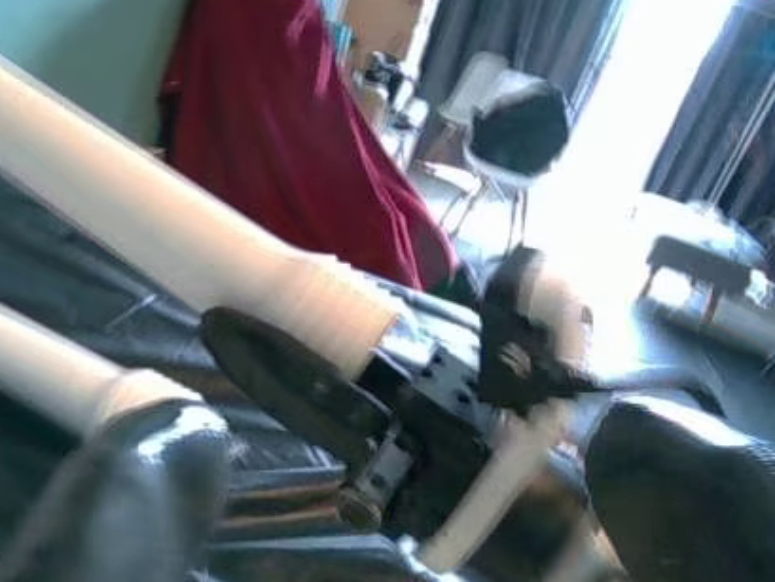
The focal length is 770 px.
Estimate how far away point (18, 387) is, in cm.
36.5
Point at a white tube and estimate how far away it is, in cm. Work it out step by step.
Pixel: (156, 220)
Opposite edges: (19, 182), (66, 104)
Size in the image = √((66 - 19)² + (182 - 104)²) = 91 px
Physical size ≈ 3.4 cm
Distance = focal length · physical size / size in the image = 770 · 3.4 / 91 = 28.8 cm
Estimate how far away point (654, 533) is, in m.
0.086
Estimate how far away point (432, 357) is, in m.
0.259
